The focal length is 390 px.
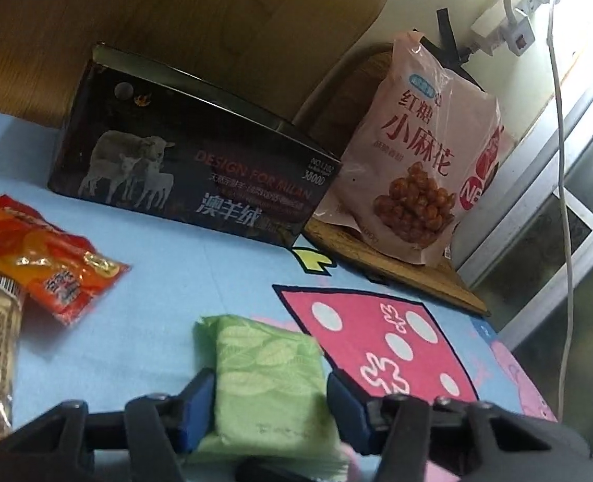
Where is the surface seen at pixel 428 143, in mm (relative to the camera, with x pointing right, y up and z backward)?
(142, 108, -394)

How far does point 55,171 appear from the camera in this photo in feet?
0.655

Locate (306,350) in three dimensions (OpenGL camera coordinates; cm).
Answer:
(0.5, -4.7, -16.4)

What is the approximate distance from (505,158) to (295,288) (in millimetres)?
548

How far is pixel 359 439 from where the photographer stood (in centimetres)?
10.1

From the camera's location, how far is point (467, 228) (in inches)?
26.43

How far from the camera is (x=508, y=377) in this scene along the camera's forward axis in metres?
0.384

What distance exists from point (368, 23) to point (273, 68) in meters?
0.109

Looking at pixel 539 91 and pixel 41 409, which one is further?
pixel 539 91

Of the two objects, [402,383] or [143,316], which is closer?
[143,316]

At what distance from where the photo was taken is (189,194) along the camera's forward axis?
0.252 metres

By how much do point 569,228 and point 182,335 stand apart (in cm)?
64.2

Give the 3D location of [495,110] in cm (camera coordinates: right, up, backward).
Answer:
(24.2, 16.5, -41.2)

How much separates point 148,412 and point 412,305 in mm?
327

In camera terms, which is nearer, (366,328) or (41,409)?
(41,409)

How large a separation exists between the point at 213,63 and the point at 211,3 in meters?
0.063

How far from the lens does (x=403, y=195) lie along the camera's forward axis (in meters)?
0.409

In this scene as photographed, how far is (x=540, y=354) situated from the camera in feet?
1.653

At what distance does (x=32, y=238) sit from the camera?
14.0cm

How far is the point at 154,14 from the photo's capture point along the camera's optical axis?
0.935 feet

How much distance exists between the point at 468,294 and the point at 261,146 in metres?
0.406

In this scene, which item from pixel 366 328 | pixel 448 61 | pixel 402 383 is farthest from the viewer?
pixel 448 61

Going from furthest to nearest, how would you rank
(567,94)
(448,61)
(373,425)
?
(567,94) → (448,61) → (373,425)
